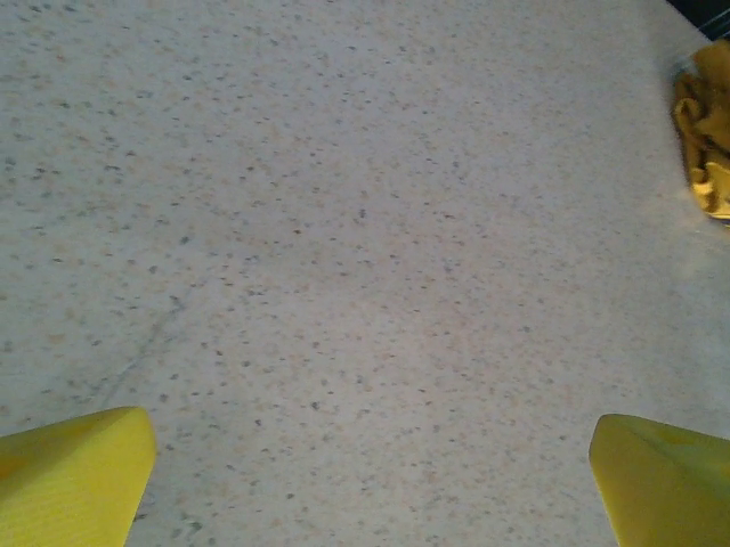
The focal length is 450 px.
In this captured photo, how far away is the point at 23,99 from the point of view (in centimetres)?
17.7

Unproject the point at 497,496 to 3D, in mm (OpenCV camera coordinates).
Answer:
(76, 128, 252)

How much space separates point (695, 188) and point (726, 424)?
0.23 m

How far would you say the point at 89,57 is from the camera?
19.3 cm

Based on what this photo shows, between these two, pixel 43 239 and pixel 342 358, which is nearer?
pixel 43 239

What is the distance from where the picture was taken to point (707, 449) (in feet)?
0.24

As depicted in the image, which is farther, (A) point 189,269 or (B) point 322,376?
(B) point 322,376

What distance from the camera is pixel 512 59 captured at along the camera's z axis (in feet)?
1.15

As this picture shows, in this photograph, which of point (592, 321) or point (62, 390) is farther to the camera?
point (592, 321)

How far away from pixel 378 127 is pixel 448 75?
0.269 feet

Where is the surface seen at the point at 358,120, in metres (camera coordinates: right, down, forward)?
(-0.004, -0.089, 0.260)

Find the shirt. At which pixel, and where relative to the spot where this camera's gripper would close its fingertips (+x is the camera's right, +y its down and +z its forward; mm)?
(710, 137), offset (352, -173, 357)

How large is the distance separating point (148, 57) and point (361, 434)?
0.679ft

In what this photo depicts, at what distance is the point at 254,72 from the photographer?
0.23 metres

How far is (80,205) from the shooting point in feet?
0.59

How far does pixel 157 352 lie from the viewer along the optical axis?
0.18 meters

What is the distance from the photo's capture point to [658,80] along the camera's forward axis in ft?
1.56

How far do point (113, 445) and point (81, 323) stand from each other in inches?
4.36
